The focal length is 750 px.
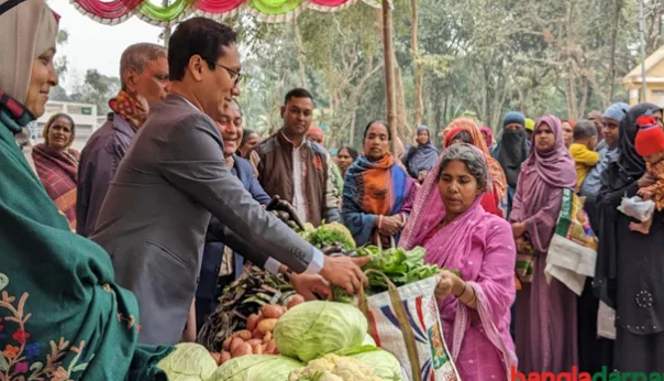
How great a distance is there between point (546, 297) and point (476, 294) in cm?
341

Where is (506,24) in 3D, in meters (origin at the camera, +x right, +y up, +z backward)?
(7.76, 7.37, -33.36)

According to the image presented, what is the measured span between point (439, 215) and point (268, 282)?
3.48 ft

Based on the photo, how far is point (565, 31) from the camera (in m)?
32.9

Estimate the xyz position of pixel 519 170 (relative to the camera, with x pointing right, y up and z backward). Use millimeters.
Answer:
(1792, 194, -7159)

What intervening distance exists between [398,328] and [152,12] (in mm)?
5017

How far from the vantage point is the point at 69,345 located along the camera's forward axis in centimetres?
160

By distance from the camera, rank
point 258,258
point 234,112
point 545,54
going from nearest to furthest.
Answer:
point 258,258
point 234,112
point 545,54

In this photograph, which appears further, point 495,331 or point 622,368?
point 622,368

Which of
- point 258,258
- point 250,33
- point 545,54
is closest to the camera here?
point 258,258

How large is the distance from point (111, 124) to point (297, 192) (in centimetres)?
215

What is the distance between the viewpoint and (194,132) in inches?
93.8

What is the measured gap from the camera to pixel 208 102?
8.43ft

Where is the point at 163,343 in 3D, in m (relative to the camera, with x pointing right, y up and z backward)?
(-0.54, -0.49, -2.41)

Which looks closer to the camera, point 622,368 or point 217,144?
point 217,144

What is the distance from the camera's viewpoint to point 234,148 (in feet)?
14.3

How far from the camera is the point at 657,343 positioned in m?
4.72

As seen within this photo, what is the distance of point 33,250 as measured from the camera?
1545mm

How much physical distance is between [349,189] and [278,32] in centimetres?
1557

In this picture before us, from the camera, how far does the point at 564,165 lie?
6096mm

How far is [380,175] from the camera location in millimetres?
6179

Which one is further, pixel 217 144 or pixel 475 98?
pixel 475 98

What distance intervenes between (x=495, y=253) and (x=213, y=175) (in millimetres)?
1469
